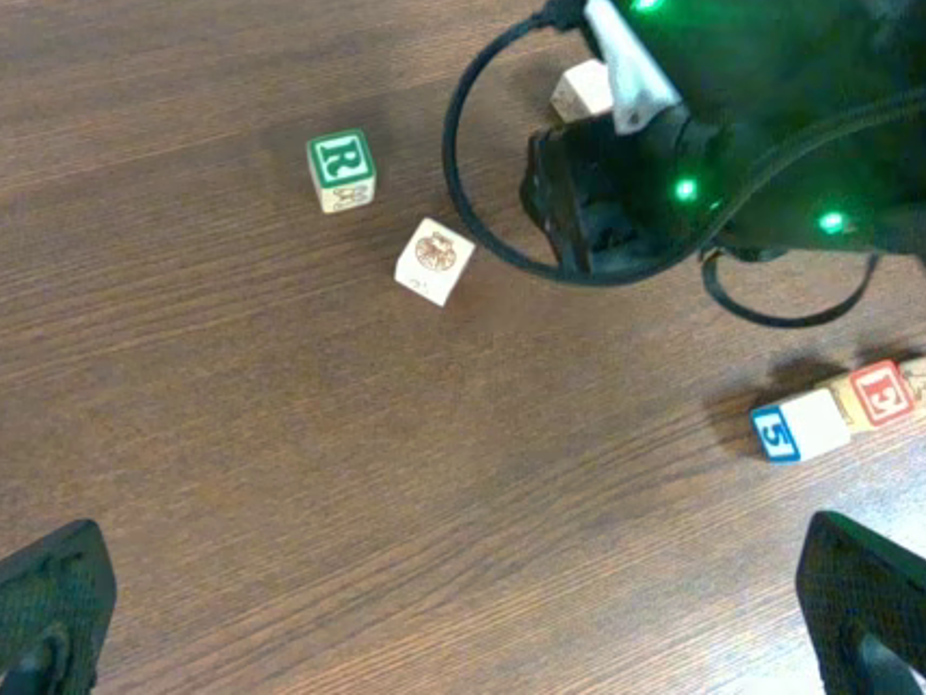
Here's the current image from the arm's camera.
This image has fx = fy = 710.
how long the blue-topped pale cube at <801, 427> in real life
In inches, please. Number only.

1.7

